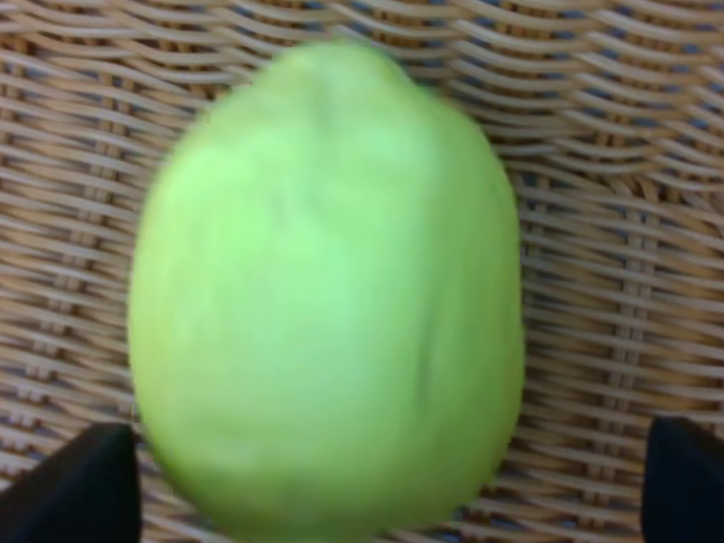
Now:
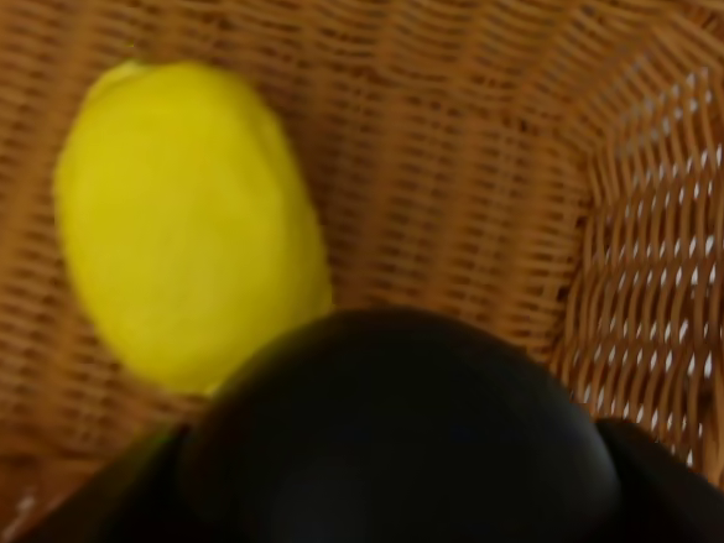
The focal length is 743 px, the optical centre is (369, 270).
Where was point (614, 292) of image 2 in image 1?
out of view
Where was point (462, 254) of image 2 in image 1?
[588, 382]
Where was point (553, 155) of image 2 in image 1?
[712, 231]
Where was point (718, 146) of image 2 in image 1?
out of view
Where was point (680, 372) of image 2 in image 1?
out of view
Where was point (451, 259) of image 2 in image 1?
[572, 390]
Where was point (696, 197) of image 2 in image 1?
out of view
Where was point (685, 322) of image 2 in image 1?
out of view
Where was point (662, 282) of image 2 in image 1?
out of view
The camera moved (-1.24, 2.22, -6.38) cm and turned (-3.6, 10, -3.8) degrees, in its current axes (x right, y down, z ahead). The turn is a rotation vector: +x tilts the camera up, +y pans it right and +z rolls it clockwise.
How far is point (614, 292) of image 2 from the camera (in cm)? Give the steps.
In image 1: out of view, so can't triangulate
Depth by eye ≈ 22.9 cm
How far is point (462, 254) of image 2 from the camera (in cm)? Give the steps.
In image 1: (588, 382)
Lens distortion: small
Without the rotation = (588, 382) rotated by (3.6, -10, 3.8) degrees = (446, 341)
Shift in y = 341 - 254 = 87 px
Pixels from centre = 341 - 270 = 71 px
Depth = (focal length * move down - pixels from centre * move ahead) / shift = (743 * 2.22 - 71 * (-6.38)) / 87 = (1649.46 - (-452.98)) / 87 = 2102.44 / 87 = 24.2 cm
